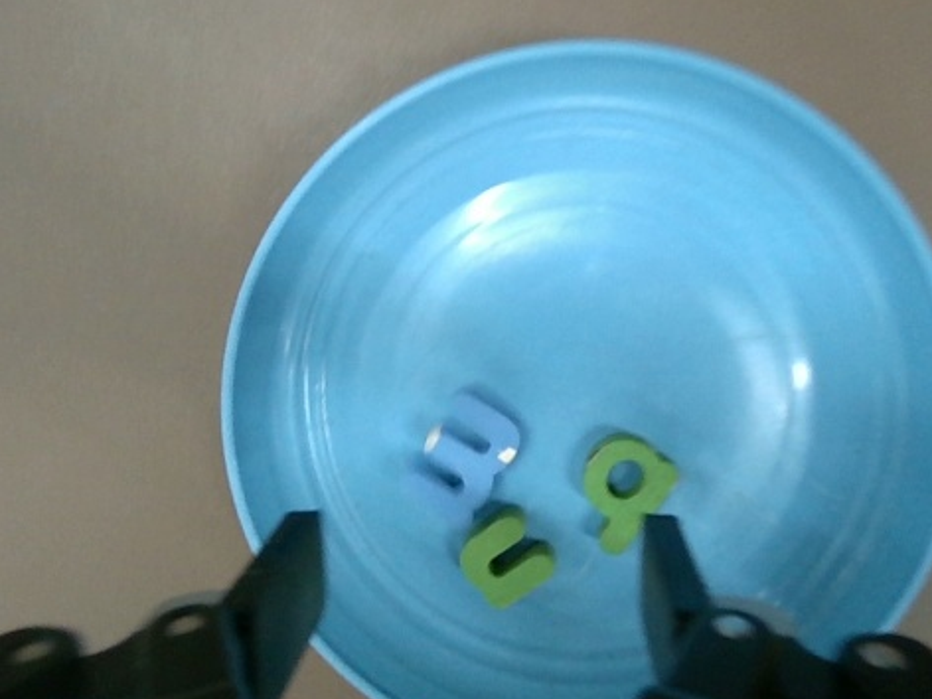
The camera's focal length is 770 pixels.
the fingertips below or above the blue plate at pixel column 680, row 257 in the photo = Below.
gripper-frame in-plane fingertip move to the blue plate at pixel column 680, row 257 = 54 millimeters to the right, 65 millimeters up.
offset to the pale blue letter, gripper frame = 6 millimeters to the left, 9 millimeters up, 63 millimeters forward.
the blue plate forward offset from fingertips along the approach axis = 62 millimeters.
